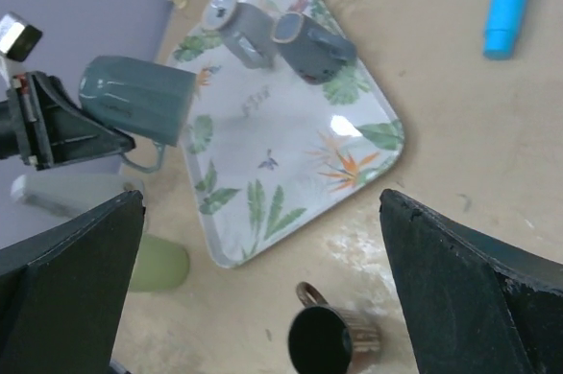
Report the longest visible dimension of the grey mug located at (315, 50). No need to be exact. Answer: The physical length of the grey mug located at (315, 50) comes to roughly 99 millimeters.
Looking at the grey mug located at (315, 50), how wide is it? No need to be exact. Answer: From the image, the width of the grey mug located at (315, 50) is estimated at 63 millimeters.
